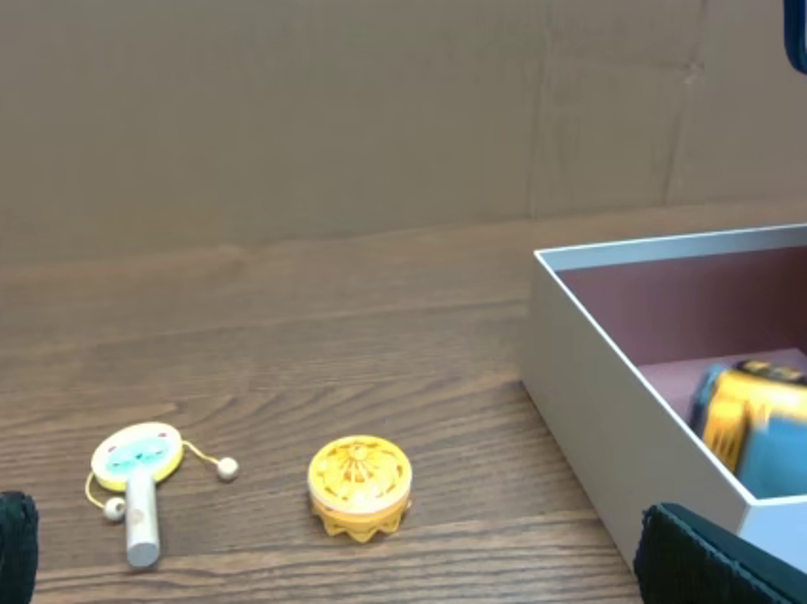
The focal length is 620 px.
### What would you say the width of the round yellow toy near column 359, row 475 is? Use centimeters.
about 4.8 centimeters

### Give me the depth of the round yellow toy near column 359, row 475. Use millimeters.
about 305 millimeters

